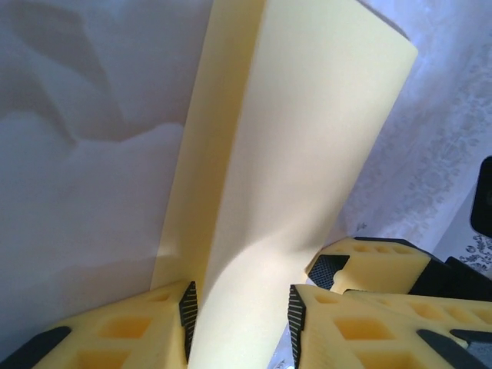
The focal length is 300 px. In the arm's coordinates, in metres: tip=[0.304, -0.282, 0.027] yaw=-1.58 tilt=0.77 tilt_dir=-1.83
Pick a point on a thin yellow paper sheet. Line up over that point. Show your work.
Thin yellow paper sheet: pixel (301, 78)
Where the gripper would land: (218, 273)
Error right in the image ≈ 0.032 m
Error up in the image ≈ 0.057 m
Image right, in the arm's axes = (cos(yaw), sin(yaw)) = (cos(-1.58), sin(-1.58)) = (-0.009, -1.000)
Image up, in the arm's axes = (-sin(yaw), cos(yaw)) = (1.000, -0.009)
Move = error right * image right + error up * image up = 0.032 * (-0.009, -1.000) + 0.057 * (1.000, -0.009) = (0.057, -0.033) m
New position = tip + move = (0.304, -0.282) + (0.057, -0.033) = (0.361, -0.315) m
Length of the move = sqrt(0.057^2 + (-0.033)^2) = 0.066 m
Lined up already (within 0.02 m)? 0.066 >= 0.02, so no
